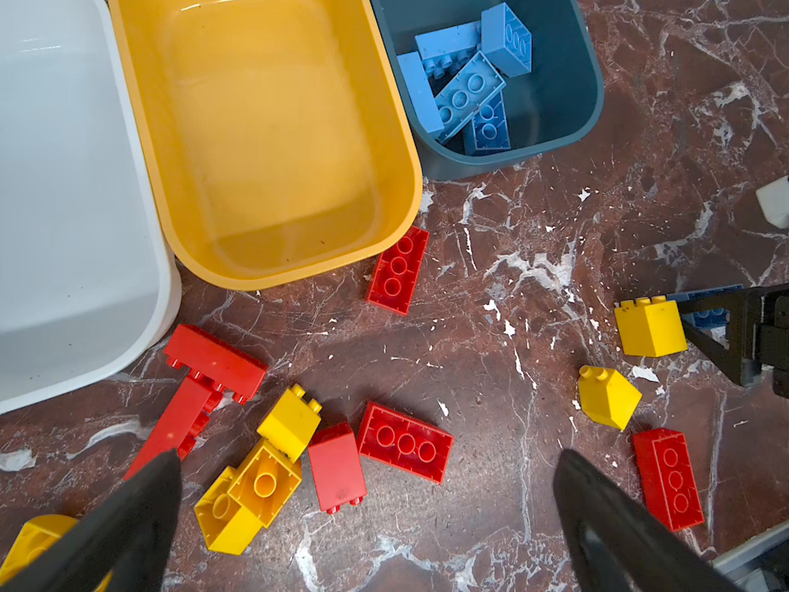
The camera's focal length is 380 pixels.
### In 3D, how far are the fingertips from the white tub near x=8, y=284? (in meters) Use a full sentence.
The white tub near x=8, y=284 is located 0.293 meters from the end effector's fingertips.

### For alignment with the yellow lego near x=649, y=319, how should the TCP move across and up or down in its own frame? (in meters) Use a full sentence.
The in-plane displacement from the gripper axis to the yellow lego near x=649, y=319 amounts to 0.234 meters right and 0.090 meters down.

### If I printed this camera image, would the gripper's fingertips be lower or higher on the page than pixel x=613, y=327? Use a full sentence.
The gripper's fingertips are lower in the camera image.

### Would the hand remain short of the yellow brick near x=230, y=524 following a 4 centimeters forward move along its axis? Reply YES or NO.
YES.

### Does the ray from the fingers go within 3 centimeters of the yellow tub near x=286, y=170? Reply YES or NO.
NO.

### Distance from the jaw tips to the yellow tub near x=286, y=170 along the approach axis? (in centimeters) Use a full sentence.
Moving straight along its axis, the tool tip reaches the level of the yellow tub near x=286, y=170 after 23.6 centimeters.

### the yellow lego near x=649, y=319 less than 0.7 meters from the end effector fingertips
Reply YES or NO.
YES.

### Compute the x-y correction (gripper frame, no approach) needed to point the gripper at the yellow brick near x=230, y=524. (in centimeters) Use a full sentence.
To center the yellow brick near x=230, y=524 on the tool axis, the gripper moves 8.3 centimeters left and 15.2 centimeters down.

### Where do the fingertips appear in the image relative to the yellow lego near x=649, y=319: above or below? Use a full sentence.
In the image, the fingertips are below the yellow lego near x=649, y=319.

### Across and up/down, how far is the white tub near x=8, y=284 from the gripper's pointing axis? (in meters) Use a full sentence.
To line the gripper up with the white tub near x=8, y=284 in its own frame, it should move 0.241 meters left and 0.039 meters down.

